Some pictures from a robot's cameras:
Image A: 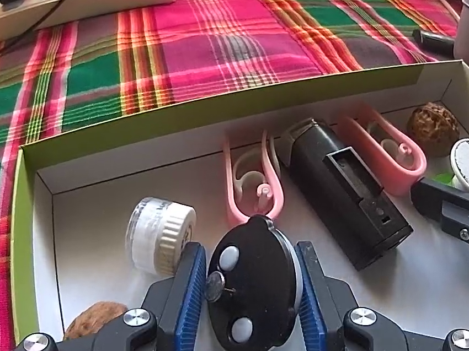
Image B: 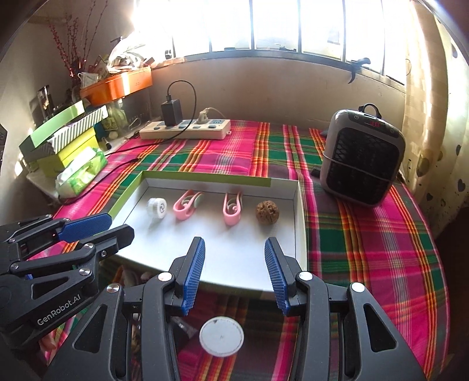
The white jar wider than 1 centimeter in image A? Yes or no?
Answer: Yes
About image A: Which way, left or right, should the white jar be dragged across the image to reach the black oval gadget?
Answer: Right
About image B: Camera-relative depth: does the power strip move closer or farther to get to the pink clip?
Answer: Closer
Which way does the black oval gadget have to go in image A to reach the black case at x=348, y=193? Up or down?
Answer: Up
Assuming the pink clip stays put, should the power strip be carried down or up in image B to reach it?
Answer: Down
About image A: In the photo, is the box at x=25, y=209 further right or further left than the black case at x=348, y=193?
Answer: Left
